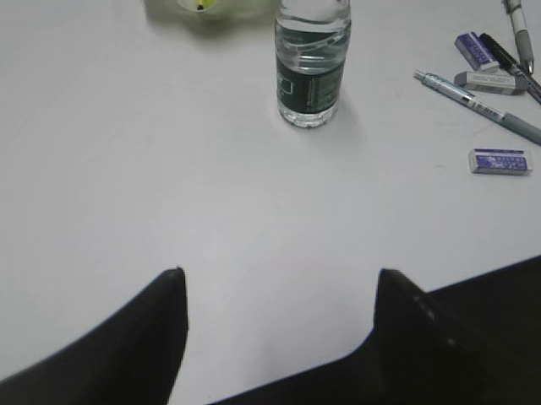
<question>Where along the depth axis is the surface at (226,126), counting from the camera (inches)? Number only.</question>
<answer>16.0</answer>
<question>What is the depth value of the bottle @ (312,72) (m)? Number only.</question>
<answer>0.329</answer>
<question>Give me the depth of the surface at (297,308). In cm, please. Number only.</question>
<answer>32.5</answer>
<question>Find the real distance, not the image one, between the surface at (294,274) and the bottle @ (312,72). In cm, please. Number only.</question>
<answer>16.3</answer>
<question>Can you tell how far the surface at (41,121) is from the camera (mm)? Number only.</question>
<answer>414</answer>
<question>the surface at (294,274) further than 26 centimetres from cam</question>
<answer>Yes</answer>
